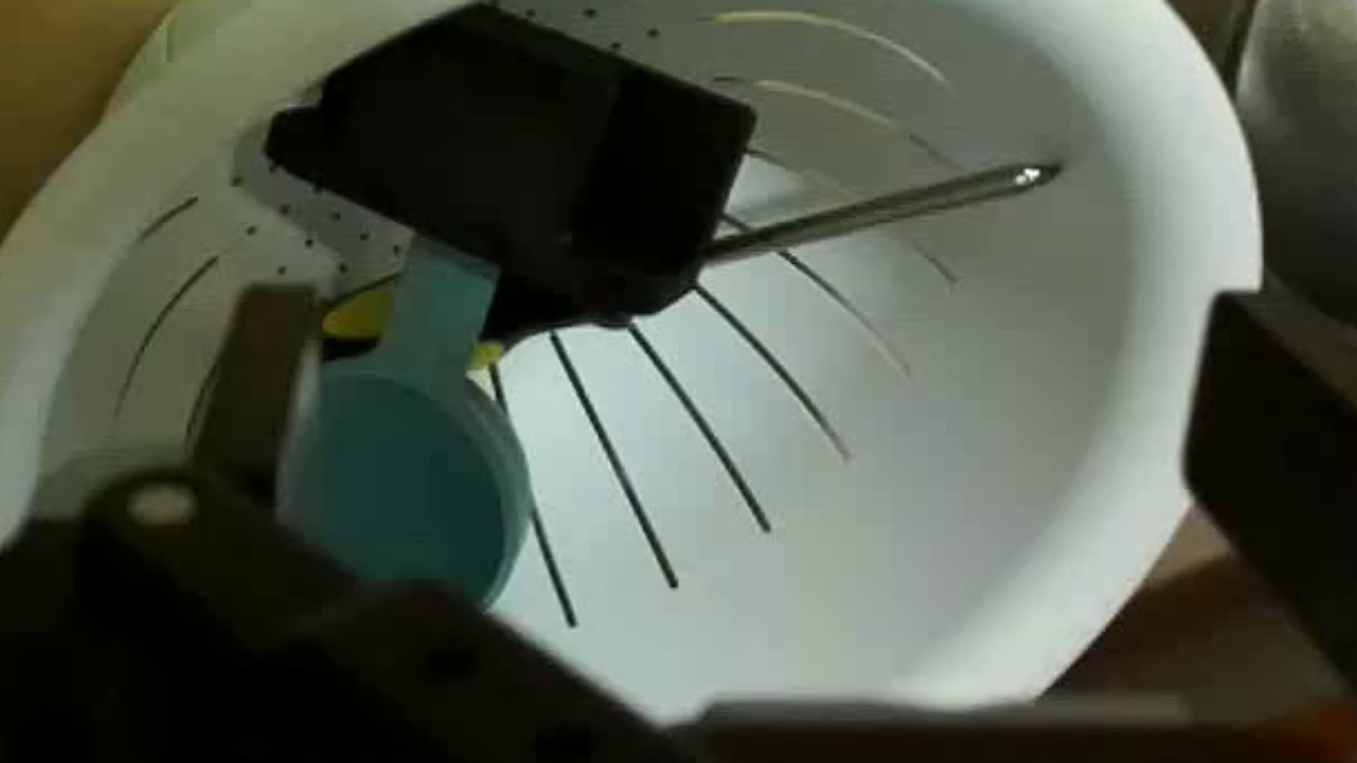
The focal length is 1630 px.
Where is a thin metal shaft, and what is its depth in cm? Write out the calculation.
Position in the image: (977, 187)
Endpoints: (706, 253), (1059, 169)
Apparent span = sqrt((1059 - 706)^2 + (253 - 169)^2) = 363 px
True span: about 8.1 cm
Distance = focal length * true span / apparent span = 1630 * 8.1 / 363 = 36.4 cm
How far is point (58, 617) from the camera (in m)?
0.111
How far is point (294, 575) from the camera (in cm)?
10.4
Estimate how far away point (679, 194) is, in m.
0.365
